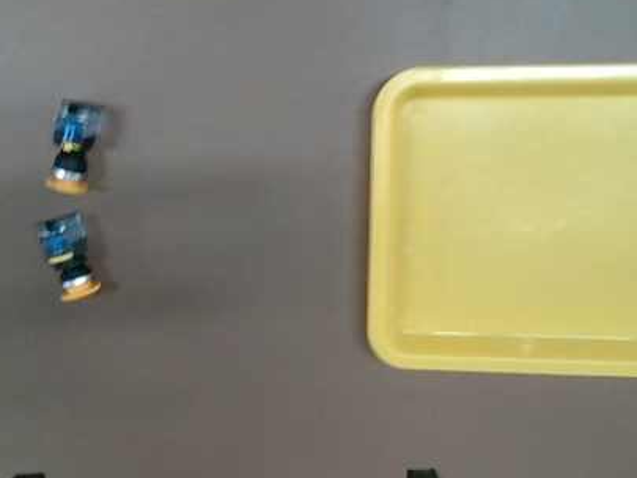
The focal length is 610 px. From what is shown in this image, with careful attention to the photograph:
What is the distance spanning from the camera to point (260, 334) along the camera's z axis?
59.4cm

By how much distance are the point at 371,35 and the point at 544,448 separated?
1.387 ft

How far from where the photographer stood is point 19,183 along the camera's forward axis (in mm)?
574

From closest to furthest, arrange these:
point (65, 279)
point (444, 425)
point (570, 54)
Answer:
point (570, 54), point (65, 279), point (444, 425)

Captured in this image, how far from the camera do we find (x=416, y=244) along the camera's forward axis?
1.861 ft

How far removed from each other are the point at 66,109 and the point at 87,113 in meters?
0.018

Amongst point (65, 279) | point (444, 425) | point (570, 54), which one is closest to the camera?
point (570, 54)

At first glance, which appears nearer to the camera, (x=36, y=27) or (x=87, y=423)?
(x=36, y=27)

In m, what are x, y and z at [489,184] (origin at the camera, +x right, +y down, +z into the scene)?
(0.150, -0.047, 0.552)

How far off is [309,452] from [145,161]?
0.334 m

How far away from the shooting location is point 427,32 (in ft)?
1.727

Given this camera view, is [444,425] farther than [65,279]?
Yes

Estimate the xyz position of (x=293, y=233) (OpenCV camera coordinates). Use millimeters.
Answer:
(-24, -5, 570)

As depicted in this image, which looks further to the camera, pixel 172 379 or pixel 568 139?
pixel 172 379

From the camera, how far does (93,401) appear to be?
24.42 inches

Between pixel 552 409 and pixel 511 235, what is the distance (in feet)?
0.581

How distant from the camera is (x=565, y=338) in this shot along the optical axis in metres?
0.576

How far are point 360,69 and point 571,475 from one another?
1.440ft

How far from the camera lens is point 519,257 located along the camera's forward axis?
56.4 cm

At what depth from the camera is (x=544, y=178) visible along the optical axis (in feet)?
1.799

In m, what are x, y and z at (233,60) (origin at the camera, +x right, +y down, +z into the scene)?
(-0.076, -0.158, 0.539)

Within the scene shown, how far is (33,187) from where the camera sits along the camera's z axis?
0.574m

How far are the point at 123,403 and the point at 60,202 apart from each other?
0.717 ft
